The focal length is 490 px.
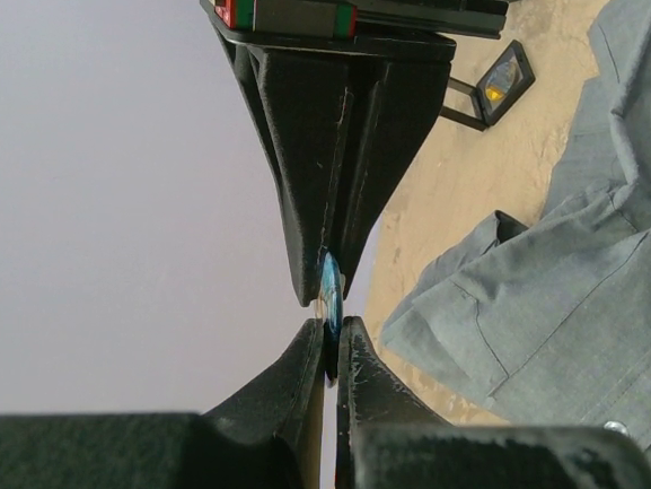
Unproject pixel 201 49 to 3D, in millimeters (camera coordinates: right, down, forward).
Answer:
(-176, -279, 706)

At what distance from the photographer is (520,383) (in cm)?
26.7

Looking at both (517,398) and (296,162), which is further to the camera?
(517,398)

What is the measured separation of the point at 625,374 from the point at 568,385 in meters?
0.029

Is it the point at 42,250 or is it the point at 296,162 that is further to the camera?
the point at 42,250

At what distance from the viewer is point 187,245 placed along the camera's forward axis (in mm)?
674

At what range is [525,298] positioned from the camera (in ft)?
0.883

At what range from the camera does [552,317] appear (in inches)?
9.96

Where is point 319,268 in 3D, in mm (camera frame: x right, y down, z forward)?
(-1, 7, 151)

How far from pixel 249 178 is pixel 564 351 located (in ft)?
1.775

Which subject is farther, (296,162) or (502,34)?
(502,34)

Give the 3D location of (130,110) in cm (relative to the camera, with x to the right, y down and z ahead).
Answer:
(-25.9, -17.9, 66.7)

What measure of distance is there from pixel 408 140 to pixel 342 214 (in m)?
0.028

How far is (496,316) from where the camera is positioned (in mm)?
278

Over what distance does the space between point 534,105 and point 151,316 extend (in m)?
0.525

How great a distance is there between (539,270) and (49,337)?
574mm

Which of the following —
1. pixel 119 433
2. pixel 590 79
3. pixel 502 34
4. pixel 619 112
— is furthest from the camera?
pixel 502 34

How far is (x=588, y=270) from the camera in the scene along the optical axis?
0.252 meters

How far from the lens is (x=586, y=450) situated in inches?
1.24

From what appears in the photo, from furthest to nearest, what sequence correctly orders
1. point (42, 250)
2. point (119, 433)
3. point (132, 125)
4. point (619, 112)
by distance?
point (132, 125) → point (42, 250) → point (619, 112) → point (119, 433)

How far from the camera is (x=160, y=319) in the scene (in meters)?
0.653

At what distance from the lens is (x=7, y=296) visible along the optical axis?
0.602m

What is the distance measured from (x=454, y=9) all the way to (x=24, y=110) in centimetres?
65.5
